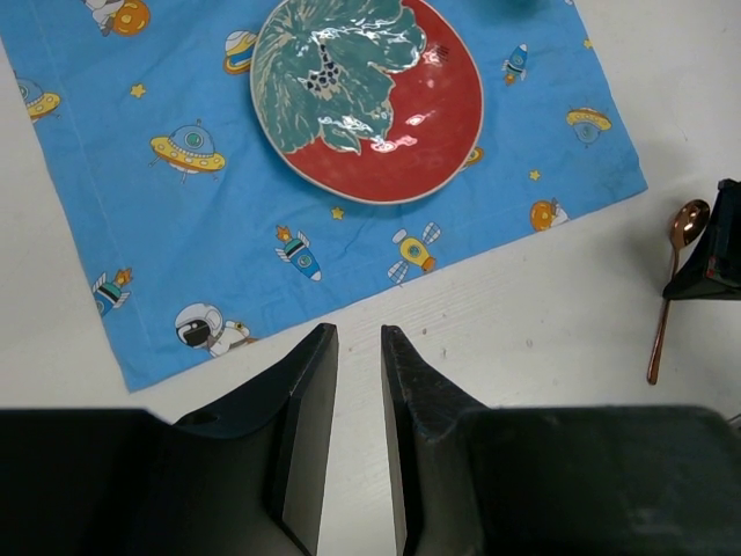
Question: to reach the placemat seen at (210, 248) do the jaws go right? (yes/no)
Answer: no

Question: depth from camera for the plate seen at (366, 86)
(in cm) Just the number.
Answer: 42.0

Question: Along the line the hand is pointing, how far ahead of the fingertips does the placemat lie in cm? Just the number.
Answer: 17.6

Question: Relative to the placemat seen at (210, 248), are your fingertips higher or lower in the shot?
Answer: lower

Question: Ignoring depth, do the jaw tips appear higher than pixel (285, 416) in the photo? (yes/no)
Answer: yes

